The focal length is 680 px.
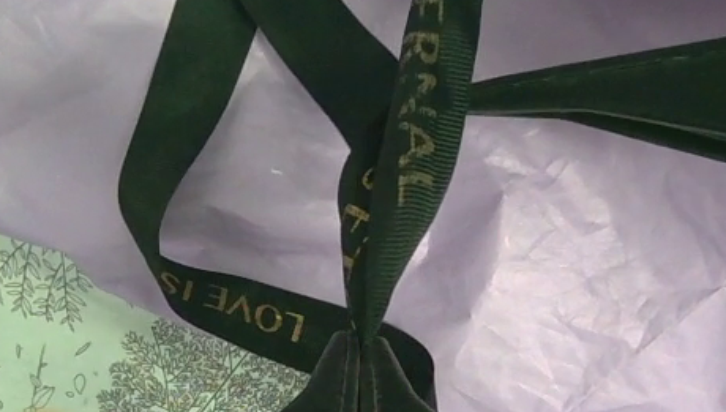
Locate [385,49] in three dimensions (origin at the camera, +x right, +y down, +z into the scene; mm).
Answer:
(7, -44, 198)

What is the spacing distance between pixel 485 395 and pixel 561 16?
0.123m

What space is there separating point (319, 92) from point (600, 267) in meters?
0.103

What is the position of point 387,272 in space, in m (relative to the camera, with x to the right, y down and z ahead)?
(0.005, 0.014, 0.137)

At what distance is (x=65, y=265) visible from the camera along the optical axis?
0.895ft

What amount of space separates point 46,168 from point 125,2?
56mm

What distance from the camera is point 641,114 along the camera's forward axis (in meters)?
0.122

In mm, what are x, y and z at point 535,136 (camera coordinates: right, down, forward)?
(53, -21, 208)

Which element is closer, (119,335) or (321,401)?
(321,401)

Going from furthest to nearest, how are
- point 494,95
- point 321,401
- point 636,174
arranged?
point 636,174 → point 494,95 → point 321,401

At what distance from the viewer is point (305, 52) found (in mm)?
203

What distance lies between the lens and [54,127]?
20.9 cm

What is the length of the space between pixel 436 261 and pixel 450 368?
3.5 centimetres

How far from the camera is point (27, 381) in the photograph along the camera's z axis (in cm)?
27.6

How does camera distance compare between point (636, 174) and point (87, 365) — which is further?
point (87, 365)

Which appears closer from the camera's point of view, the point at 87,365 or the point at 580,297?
the point at 580,297

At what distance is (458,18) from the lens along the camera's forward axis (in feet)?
0.461

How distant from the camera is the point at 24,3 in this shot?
200mm

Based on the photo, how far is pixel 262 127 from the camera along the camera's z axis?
0.211 meters

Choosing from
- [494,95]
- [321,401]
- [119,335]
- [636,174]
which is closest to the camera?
[321,401]

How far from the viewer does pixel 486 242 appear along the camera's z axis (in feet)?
0.706

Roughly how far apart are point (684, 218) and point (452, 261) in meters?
0.073
